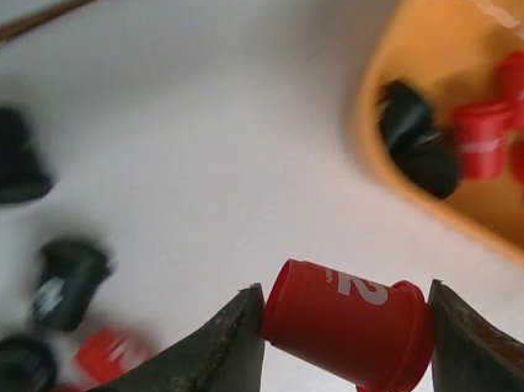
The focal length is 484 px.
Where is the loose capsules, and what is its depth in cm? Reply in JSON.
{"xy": [68, 281], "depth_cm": 23.1}
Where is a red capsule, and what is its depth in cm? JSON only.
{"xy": [347, 321], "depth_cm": 12.6}
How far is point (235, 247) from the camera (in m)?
0.278
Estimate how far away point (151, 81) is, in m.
0.263
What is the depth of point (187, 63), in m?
0.267
